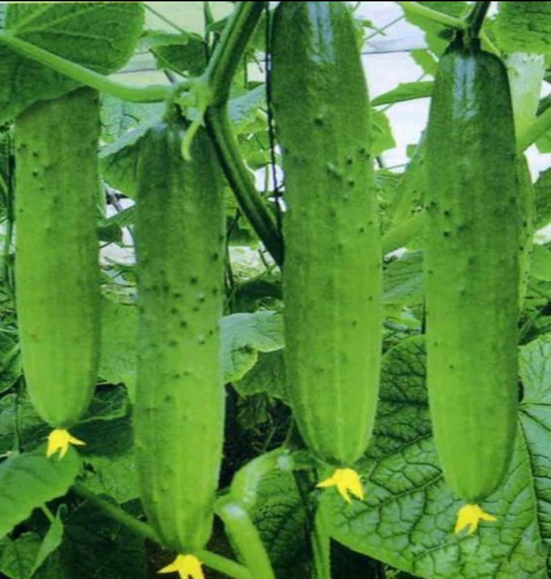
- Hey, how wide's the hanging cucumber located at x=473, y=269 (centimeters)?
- Looks like 4.2cm.
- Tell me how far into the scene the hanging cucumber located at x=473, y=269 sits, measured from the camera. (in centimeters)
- Roughly 83.8cm from the viewpoint.
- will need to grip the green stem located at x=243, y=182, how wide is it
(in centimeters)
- Around 1.1cm across.
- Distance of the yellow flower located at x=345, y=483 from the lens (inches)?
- Close to 33.0in.
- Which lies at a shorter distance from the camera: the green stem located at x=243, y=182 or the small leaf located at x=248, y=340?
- The green stem is closest.
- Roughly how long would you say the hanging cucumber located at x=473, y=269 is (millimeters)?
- Approximately 212mm.
